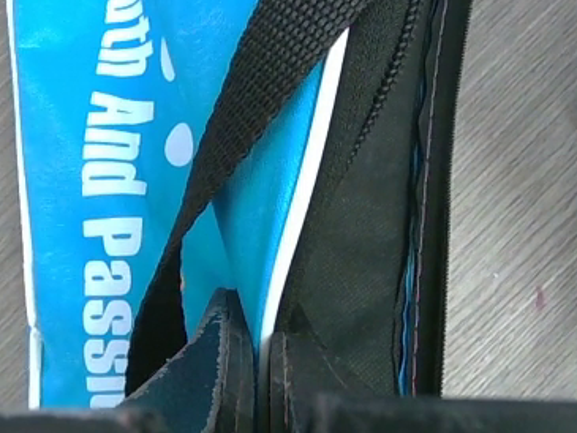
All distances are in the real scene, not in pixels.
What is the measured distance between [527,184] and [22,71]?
0.681ft

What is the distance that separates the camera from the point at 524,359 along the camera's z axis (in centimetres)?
26.4

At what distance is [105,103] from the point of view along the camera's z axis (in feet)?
0.736

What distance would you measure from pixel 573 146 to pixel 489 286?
0.072m

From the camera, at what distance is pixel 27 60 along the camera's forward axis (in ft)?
0.736

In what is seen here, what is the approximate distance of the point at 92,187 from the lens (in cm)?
22.1

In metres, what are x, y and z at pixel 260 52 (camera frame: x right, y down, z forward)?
(-0.005, -0.031, 0.117)

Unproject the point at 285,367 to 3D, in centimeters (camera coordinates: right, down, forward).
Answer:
(-0.1, 2.3, 9.6)

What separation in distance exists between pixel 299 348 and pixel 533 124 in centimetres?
20.6

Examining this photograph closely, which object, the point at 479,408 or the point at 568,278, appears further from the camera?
the point at 568,278

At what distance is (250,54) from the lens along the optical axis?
118mm

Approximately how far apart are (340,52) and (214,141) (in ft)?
0.100

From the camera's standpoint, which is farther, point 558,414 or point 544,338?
point 544,338

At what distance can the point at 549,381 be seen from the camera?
265 millimetres

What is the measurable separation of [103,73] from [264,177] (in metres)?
0.130

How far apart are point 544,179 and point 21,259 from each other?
0.721 ft

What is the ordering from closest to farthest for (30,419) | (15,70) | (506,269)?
(30,419), (15,70), (506,269)

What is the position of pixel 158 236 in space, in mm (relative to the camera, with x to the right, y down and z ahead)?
(-46, 7, 219)

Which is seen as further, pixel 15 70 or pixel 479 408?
pixel 15 70

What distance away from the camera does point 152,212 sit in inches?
8.67

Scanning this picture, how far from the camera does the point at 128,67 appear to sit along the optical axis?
225 millimetres

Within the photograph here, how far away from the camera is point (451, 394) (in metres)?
0.260

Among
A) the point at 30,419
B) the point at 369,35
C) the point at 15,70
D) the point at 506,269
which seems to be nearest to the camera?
the point at 30,419
